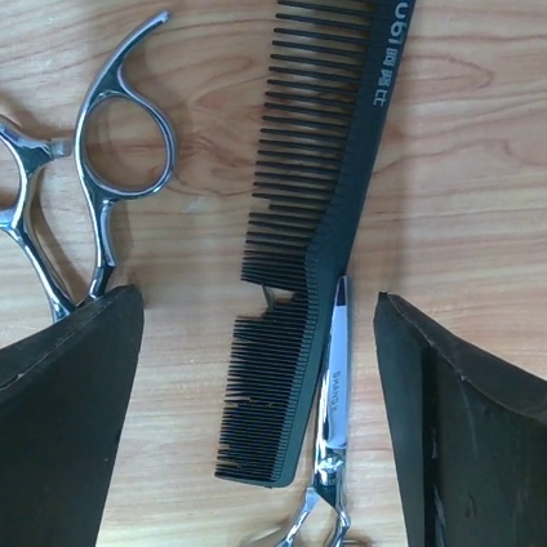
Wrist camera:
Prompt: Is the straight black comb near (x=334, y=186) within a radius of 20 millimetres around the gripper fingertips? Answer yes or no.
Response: No

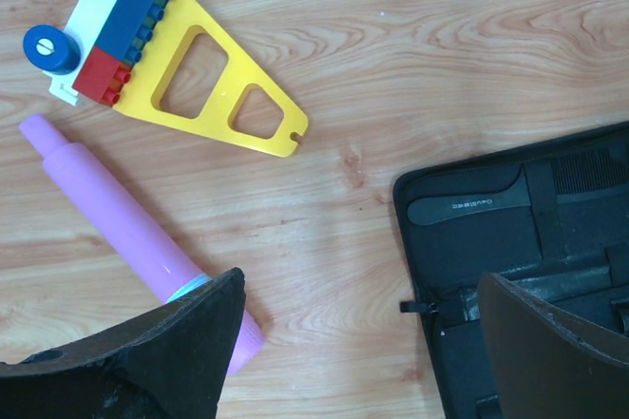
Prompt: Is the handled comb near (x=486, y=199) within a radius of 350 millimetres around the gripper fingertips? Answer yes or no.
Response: Yes

